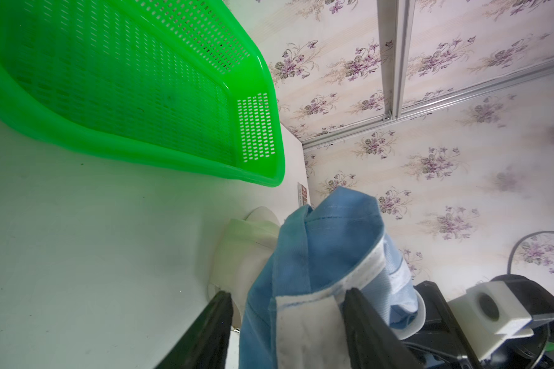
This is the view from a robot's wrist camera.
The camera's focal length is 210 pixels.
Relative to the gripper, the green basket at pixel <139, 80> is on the left.
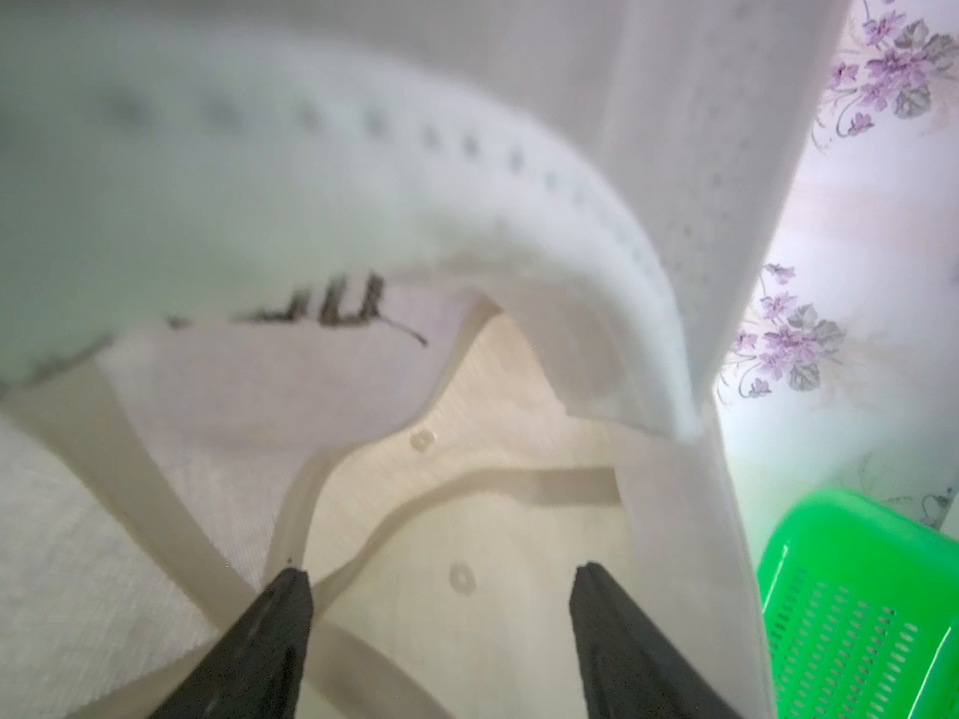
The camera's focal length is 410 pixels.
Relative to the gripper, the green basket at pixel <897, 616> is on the right.
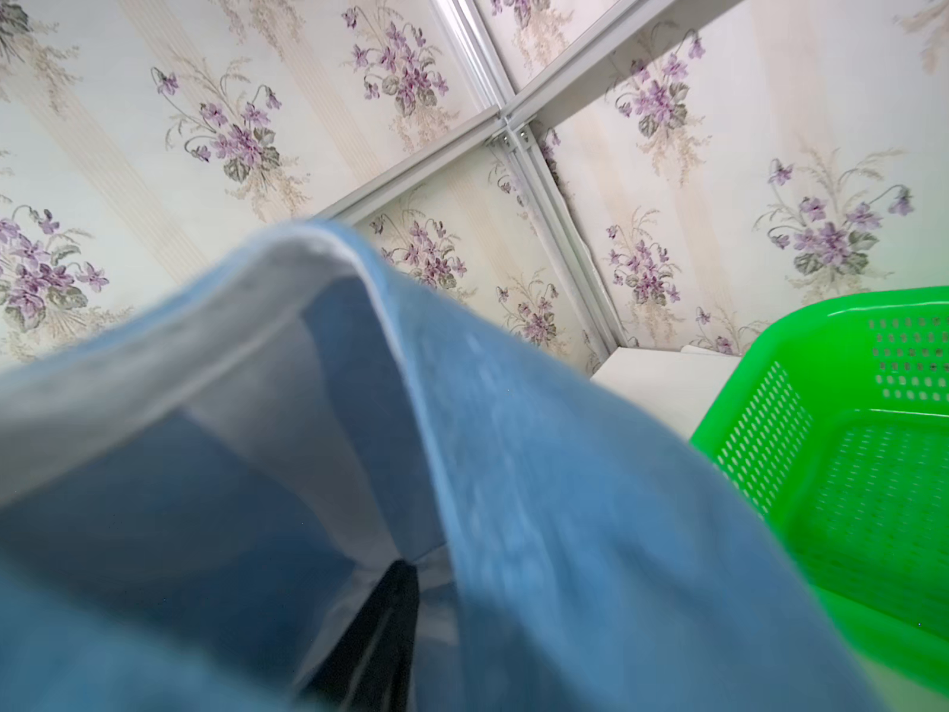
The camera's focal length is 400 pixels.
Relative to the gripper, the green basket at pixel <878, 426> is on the right.
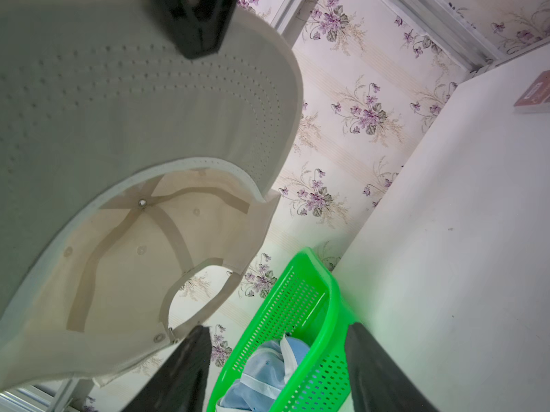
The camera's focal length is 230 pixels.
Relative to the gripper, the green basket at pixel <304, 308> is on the right.
